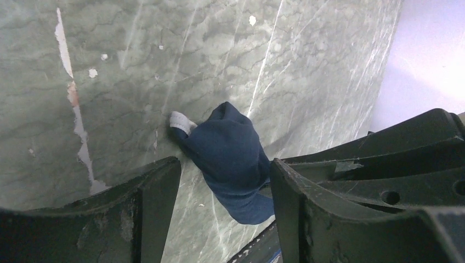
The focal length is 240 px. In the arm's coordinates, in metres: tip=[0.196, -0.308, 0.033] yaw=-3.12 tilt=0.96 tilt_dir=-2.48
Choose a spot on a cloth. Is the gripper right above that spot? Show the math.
Cloth: at (220, 142)
Going straight down, the gripper lands at: (222, 160)
Offset right in the picture: about -0.002 m
Offset up in the picture: about 0.013 m
Picture right, in the arm's axes = (cos(yaw), sin(yaw)) = (cos(-3.12), sin(-3.12)) = (-1.000, -0.022)
Picture up, in the arm's axes = (-sin(yaw), cos(yaw)) = (0.022, -1.000)
Move = offset right * picture right + offset up * picture up = -0.002 * (-1.000, -0.022) + 0.013 * (0.022, -1.000) = (0.002, -0.013) m
Target = tip + move = (0.196, -0.308) + (0.002, -0.013) = (0.198, -0.321) m
Distance to move = sqrt(0.002^2 + (-0.013)^2) = 0.013 m
Lined up (within 0.02 m)? 0.013 < 0.02, so yes
